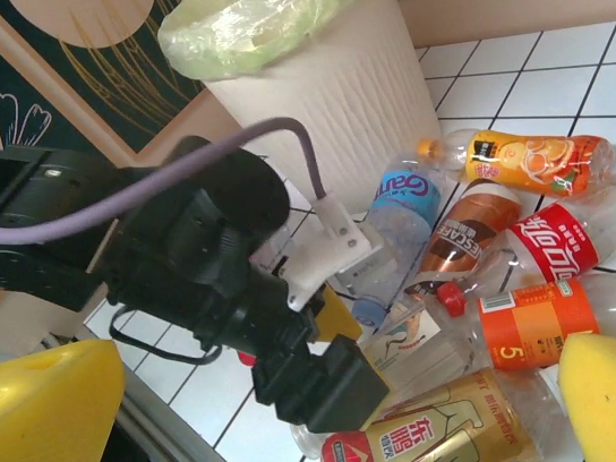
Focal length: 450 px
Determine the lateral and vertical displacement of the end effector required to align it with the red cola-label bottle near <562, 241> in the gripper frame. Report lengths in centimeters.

right by 18.2 cm / down by 11.8 cm

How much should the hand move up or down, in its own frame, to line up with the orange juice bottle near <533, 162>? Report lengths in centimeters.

down by 9.0 cm

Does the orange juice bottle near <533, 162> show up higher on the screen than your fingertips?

yes

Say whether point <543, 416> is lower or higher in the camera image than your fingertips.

lower

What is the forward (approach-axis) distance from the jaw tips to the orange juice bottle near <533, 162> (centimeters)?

33.0 cm

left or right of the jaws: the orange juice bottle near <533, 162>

right

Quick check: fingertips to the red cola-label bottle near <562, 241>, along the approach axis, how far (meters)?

0.232 m

